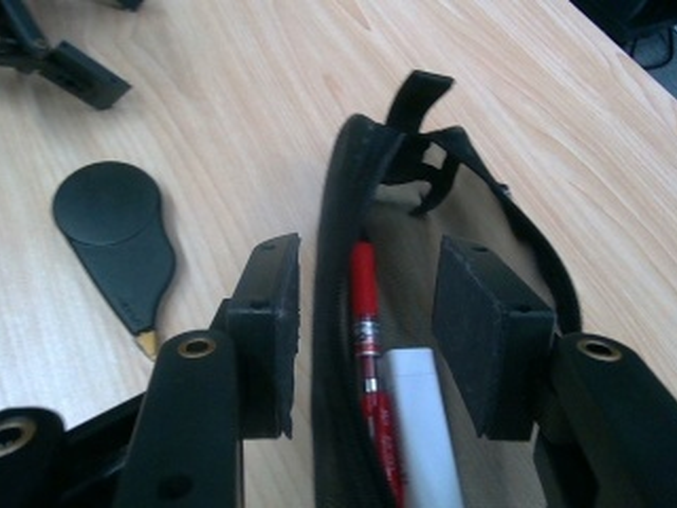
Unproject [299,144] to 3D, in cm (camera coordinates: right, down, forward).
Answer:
(-2.3, -6.4, 27.0)

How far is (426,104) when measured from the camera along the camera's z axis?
20.3cm

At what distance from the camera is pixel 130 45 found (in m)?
0.29

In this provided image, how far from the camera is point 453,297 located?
0.315ft

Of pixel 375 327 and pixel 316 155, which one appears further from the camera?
pixel 316 155

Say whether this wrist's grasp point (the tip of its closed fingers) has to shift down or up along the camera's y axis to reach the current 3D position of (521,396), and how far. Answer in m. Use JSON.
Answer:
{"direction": "down", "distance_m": 0.018}

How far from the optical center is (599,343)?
0.07m

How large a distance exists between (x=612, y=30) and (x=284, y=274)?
1727mm

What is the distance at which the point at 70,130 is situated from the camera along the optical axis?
24.8 centimetres

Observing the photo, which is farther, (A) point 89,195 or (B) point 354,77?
(B) point 354,77

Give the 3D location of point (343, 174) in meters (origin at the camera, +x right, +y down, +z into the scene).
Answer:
(0.002, -0.031, 0.178)

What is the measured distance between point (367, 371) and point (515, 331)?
0.12 meters

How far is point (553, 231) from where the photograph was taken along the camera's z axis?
0.891 feet

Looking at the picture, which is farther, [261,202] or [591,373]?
[261,202]

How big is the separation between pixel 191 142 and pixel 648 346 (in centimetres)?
26.9

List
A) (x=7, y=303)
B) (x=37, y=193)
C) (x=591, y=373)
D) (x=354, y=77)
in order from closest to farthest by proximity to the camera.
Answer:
(x=591, y=373) → (x=7, y=303) → (x=37, y=193) → (x=354, y=77)

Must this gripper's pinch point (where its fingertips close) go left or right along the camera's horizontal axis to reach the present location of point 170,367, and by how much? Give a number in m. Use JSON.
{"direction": "left", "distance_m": 0.029}

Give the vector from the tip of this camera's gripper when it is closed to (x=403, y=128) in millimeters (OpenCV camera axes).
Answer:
(25, -65, 103)

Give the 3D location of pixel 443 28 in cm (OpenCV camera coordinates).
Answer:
(7.9, -17.2, 35.1)

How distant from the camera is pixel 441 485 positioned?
0.558 feet

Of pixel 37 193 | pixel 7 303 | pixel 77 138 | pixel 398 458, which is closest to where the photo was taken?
pixel 398 458

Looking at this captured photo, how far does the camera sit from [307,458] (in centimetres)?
18.9

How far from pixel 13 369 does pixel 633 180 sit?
0.36 m

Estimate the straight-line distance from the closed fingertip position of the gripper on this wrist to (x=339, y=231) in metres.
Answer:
0.05

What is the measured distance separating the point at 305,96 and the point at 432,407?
201mm

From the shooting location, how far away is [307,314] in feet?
0.72

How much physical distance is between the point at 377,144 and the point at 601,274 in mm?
162
